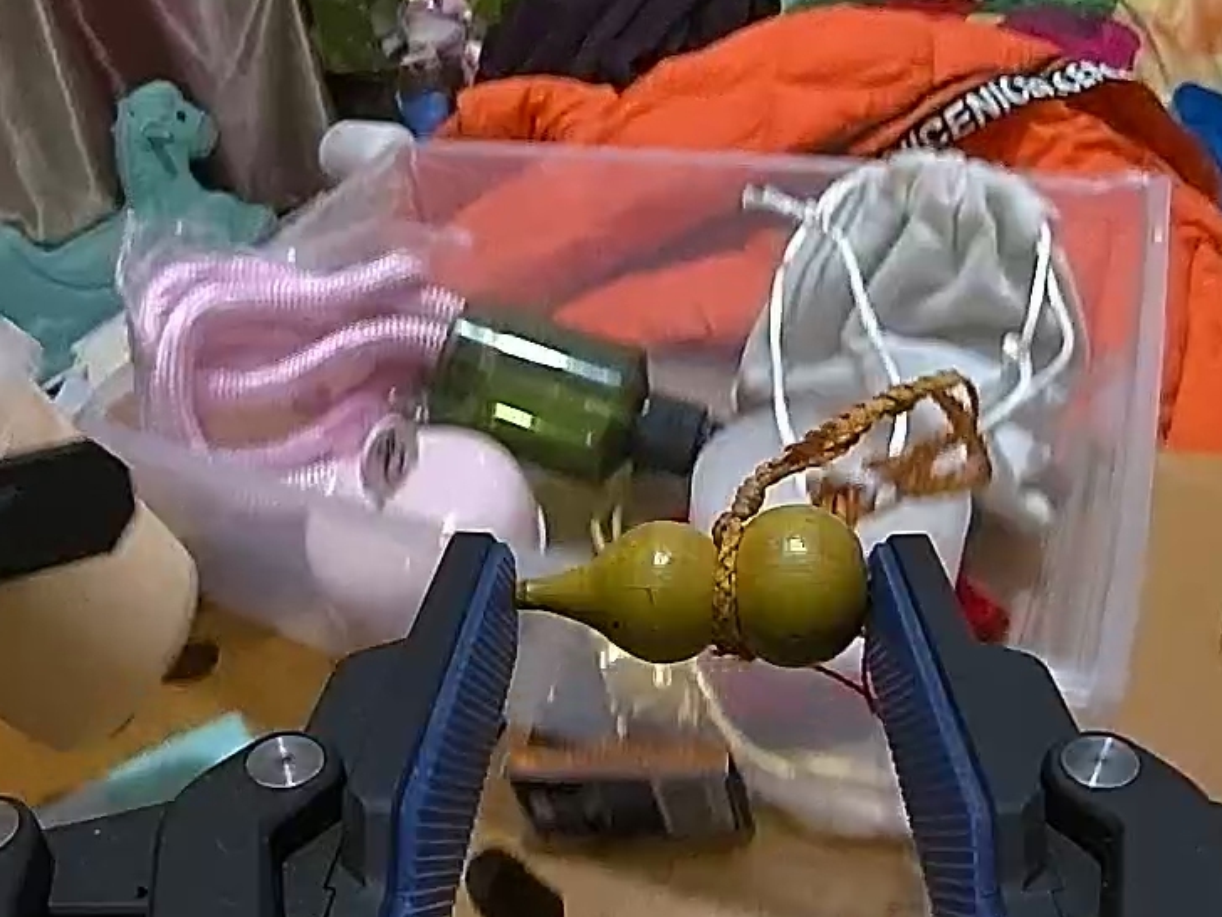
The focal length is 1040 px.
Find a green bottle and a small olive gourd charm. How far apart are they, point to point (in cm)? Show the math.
Green bottle: pixel (573, 402), depth ≈ 27.7 cm
Small olive gourd charm: pixel (647, 592), depth ≈ 11.2 cm
Difference across the image ≈ 2.6 cm
Depth difference = 27.7 - 11.2 = 16.5 cm
Total distance = √(difference across the image² + depth difference²) = √(2.6² + 16.5²) = 16.7 cm
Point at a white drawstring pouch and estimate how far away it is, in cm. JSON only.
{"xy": [927, 266], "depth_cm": 24.6}
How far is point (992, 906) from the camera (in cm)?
6.5
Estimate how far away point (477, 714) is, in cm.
9.1
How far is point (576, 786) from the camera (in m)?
0.198
